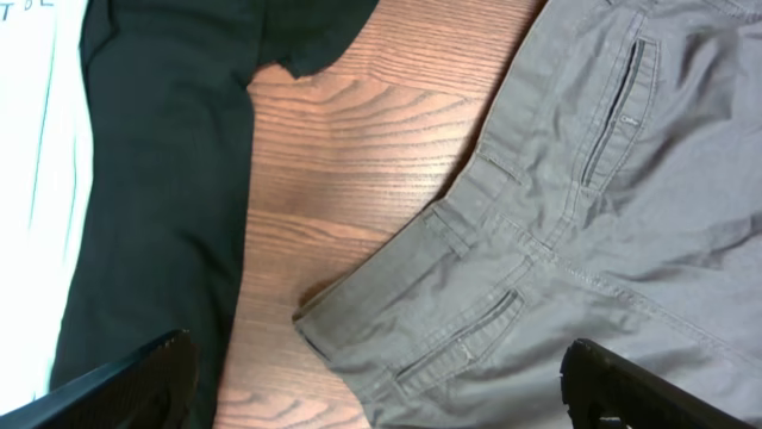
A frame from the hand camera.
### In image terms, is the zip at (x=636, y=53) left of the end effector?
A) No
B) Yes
A)

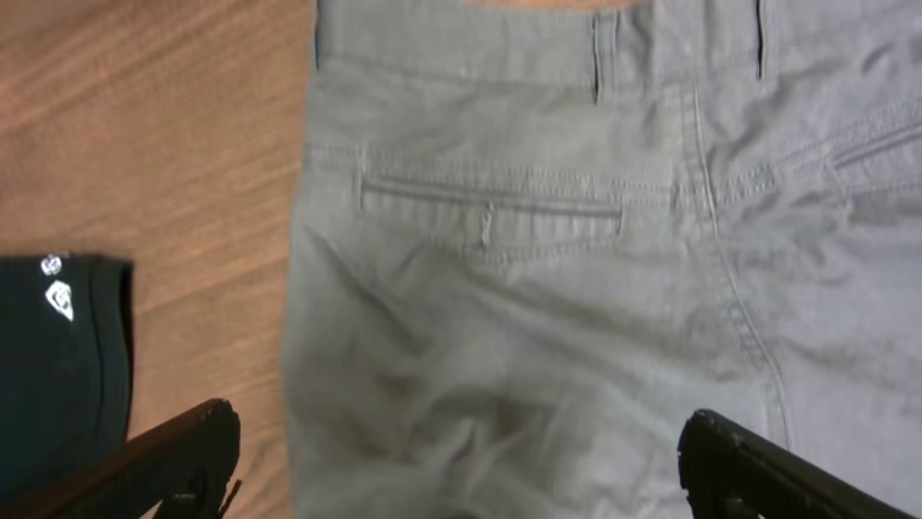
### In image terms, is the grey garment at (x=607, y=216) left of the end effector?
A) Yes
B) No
B)

